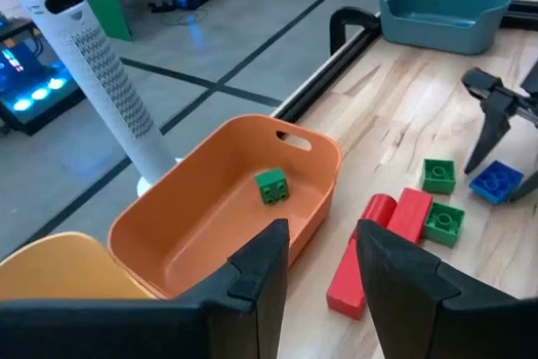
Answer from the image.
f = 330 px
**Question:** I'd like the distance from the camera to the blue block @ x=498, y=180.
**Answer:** 34.5 centimeters.

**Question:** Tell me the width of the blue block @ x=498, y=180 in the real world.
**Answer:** 3.3 centimeters.

